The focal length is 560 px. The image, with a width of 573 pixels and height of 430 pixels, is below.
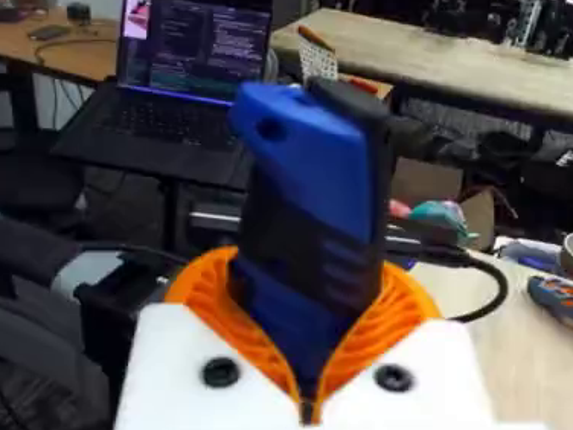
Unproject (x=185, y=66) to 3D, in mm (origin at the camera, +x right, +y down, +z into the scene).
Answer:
(-200, -294, 1106)

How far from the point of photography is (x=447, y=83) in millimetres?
1987

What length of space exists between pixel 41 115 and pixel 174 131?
161.6cm

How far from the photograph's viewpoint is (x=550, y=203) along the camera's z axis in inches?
94.74

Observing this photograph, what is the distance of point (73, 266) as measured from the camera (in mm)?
395

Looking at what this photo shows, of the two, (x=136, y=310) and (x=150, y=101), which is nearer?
(x=136, y=310)

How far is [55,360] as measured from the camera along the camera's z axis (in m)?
0.418

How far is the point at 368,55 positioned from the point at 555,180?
3.219 ft

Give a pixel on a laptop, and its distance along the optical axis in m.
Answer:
[192,44], 1.096 m

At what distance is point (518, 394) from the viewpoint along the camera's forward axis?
60.8cm

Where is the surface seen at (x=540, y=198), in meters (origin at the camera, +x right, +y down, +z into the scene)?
(1.105, -0.070, 2.416)

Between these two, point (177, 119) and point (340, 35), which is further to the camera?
point (340, 35)

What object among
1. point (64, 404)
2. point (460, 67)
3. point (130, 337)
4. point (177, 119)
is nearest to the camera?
point (130, 337)

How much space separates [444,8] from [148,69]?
178.1 centimetres

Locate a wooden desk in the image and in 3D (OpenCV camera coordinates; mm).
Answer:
(89, 60), at (-606, -476, 1721)

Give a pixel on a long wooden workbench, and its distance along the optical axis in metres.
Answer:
(515, 75), 2.199 metres

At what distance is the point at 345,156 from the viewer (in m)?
0.141

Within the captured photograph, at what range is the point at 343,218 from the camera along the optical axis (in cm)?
15.0

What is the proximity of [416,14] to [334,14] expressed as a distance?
100.4 centimetres

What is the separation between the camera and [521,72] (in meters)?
2.234
